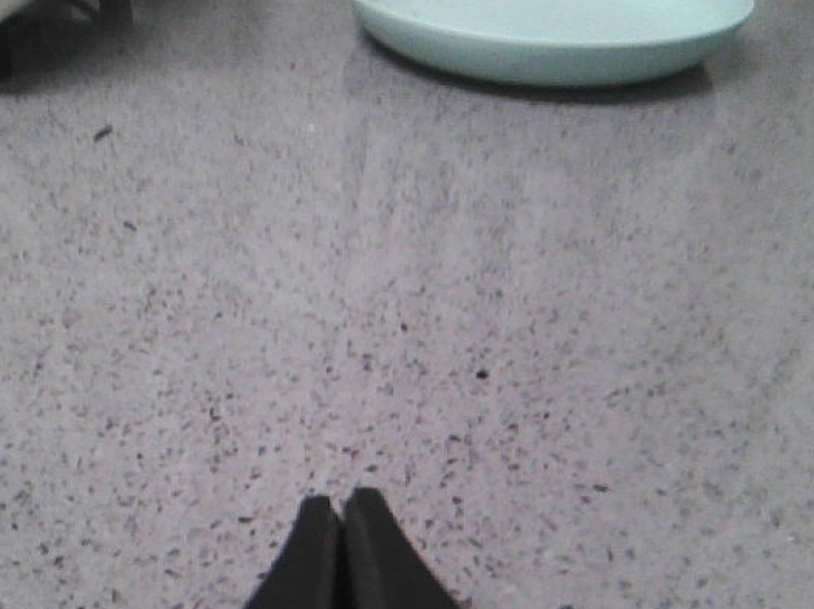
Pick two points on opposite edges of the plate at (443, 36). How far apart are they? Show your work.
Actual size ~ 15.7 cm
Edge pixels: (375, 37), (729, 37)
Size in the image = 729 - 375 = 354 px
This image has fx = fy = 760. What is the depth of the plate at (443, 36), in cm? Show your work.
Depth = focal length * actual size / size in the image = 760 * 15.7 / 354 = 33.7 cm
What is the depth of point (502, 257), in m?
0.243
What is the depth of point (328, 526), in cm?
10.0
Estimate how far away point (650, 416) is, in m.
0.189
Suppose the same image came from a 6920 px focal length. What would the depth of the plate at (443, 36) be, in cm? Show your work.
Depth = focal length * actual size / size in the image = 6920 * 15.7 / 354 = 306.9 cm
